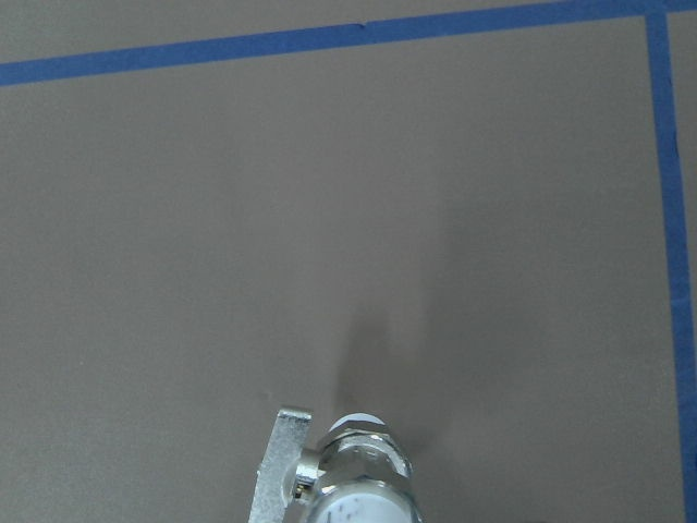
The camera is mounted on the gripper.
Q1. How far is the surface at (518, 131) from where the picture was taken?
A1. 23.5 cm.

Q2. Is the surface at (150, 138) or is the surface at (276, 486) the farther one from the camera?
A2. The surface at (150, 138).

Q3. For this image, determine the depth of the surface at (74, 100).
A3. 23.5 cm.

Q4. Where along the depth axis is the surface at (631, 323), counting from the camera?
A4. 24.0 cm.

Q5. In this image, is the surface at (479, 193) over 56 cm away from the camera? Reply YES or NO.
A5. NO.

